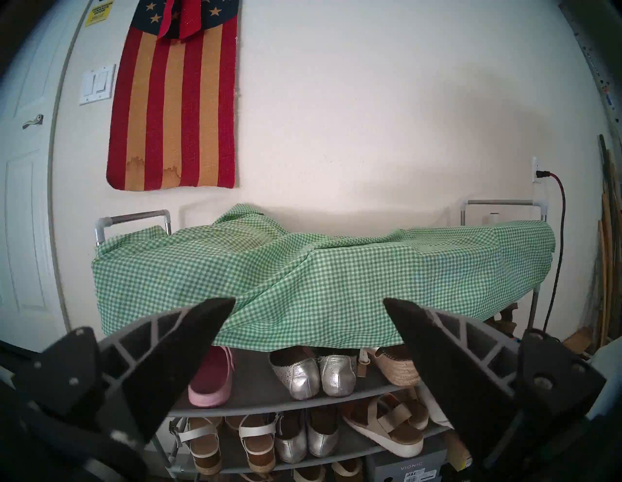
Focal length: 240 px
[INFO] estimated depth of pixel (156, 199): 59.4 centimetres
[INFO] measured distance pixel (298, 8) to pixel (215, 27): 25.4 centimetres
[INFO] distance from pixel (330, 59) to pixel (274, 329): 72.0 centimetres
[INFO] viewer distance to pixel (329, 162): 65.6 centimetres
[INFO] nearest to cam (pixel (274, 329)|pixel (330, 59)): pixel (274, 329)
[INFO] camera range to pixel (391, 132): 67.5 centimetres
